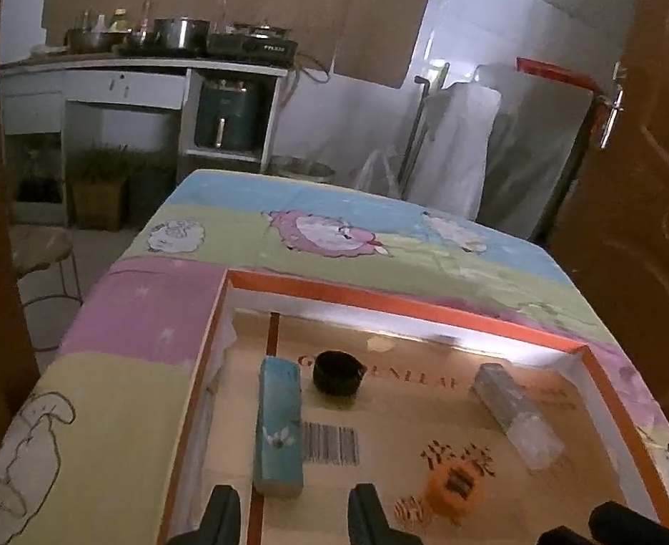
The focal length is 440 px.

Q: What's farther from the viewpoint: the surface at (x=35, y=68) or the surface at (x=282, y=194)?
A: the surface at (x=35, y=68)
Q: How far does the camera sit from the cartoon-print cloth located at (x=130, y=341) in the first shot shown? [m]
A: 0.251 m
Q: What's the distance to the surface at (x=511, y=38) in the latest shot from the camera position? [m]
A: 1.843 m
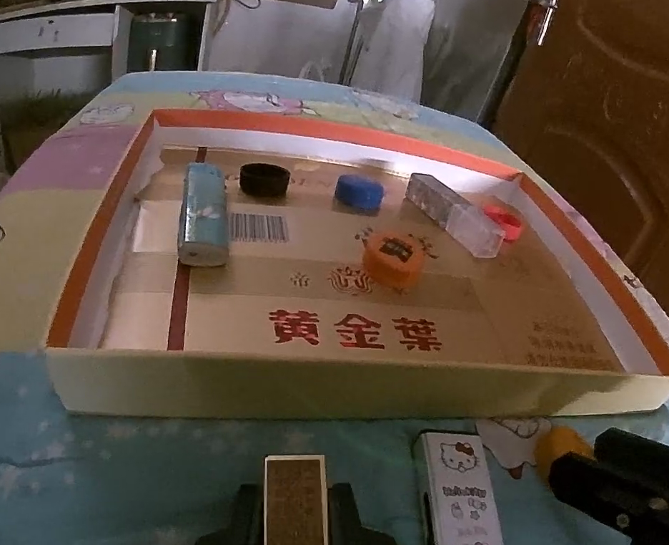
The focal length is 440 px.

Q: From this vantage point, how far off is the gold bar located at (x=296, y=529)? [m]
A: 0.092 m
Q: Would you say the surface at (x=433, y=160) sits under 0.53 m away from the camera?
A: yes
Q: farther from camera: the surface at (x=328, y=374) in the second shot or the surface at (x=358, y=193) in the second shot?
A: the surface at (x=358, y=193) in the second shot
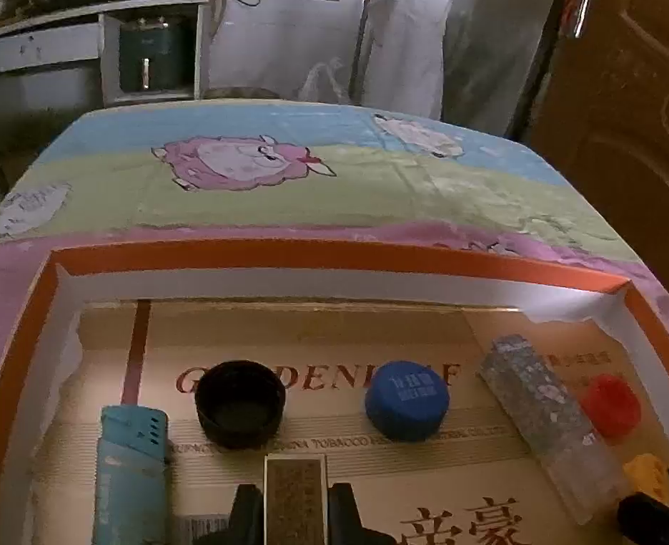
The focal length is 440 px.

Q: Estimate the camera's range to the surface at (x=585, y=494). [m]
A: 0.125 m
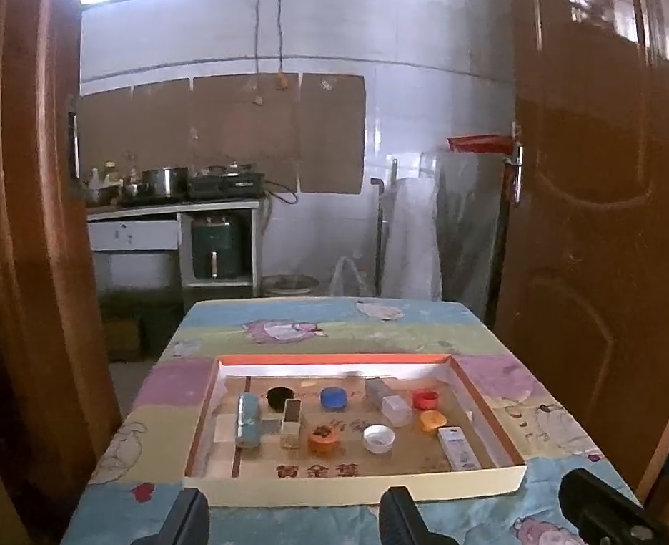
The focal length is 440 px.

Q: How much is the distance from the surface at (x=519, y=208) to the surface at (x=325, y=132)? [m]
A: 1.311 m
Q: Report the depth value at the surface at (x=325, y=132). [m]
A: 2.276 m
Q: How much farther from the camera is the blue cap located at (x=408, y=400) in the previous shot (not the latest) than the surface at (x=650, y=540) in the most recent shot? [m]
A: 0.069 m
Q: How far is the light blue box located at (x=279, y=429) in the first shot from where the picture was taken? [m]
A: 0.203 m
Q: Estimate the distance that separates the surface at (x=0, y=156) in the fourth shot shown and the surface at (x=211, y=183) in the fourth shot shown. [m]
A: 1.603 m
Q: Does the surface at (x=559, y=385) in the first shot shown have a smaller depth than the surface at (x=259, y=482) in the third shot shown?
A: no
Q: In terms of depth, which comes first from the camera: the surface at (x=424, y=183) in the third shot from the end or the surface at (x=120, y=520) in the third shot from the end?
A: the surface at (x=120, y=520) in the third shot from the end
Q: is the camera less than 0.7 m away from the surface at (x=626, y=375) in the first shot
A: yes
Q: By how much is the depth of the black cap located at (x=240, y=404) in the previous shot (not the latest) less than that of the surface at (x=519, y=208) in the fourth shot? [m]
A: 1.094 m
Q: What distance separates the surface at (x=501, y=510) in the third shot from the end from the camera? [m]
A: 0.133 m
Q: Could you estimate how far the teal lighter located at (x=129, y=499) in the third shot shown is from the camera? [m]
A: 0.098 m
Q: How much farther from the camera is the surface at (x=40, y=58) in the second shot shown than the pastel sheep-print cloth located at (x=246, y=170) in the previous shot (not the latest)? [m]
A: 1.136 m
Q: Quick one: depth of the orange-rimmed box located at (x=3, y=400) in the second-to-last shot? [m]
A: 0.104 m
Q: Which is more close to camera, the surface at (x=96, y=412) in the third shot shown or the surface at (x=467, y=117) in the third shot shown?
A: the surface at (x=96, y=412) in the third shot shown
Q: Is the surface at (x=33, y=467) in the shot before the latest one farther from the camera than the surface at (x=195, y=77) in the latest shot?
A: no
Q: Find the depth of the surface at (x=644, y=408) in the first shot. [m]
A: 0.346 m
